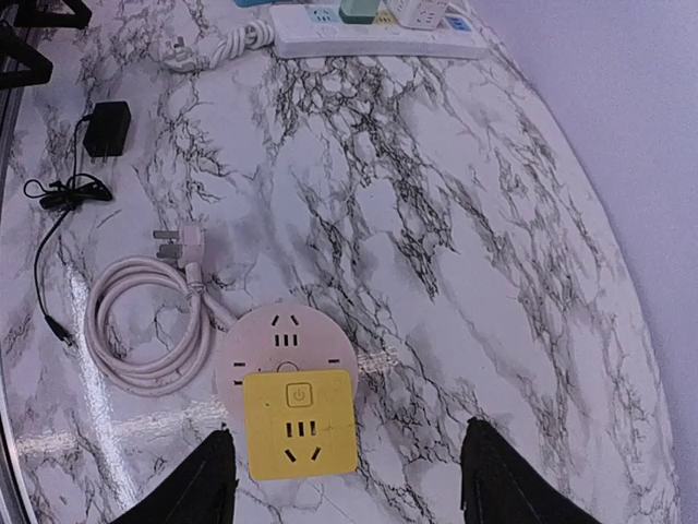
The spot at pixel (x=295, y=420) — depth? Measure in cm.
18.5 cm
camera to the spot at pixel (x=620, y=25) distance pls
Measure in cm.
32.7 cm
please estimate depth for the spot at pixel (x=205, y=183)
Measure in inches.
12.4 in
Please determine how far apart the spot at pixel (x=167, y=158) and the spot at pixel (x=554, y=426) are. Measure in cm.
45.5 cm
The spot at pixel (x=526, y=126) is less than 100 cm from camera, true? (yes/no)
yes
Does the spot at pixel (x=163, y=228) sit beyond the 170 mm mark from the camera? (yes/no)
yes
